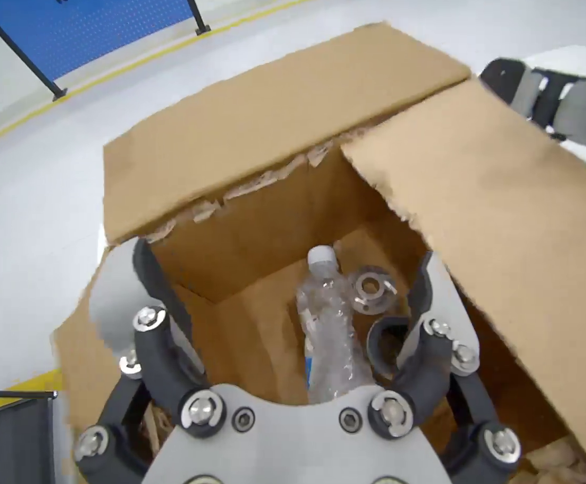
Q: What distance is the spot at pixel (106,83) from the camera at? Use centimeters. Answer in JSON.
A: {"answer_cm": 205.2}
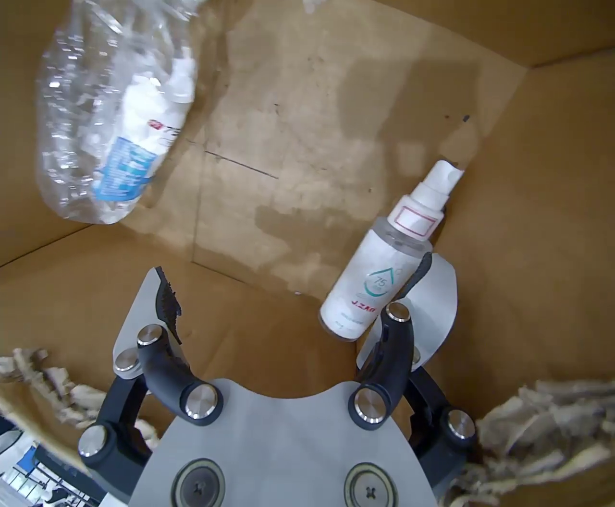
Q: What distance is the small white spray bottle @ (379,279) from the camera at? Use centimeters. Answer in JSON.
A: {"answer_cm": 15.3}
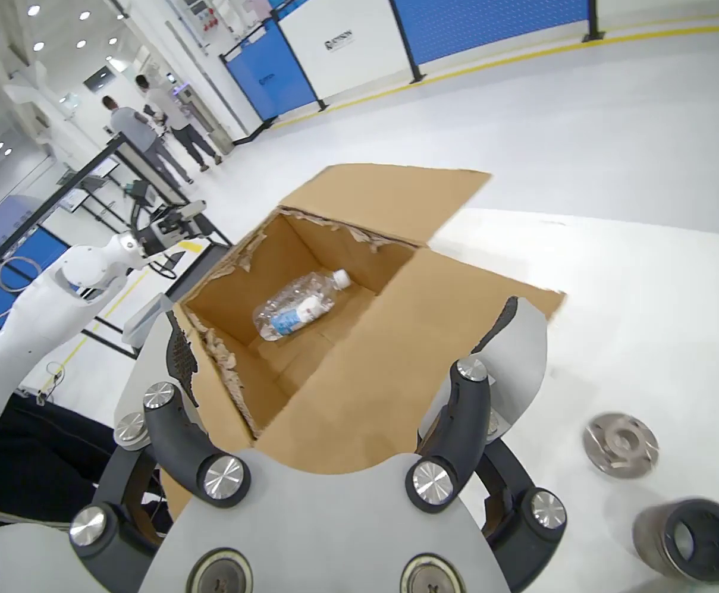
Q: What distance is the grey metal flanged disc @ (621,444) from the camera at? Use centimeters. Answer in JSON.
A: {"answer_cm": 24.8}
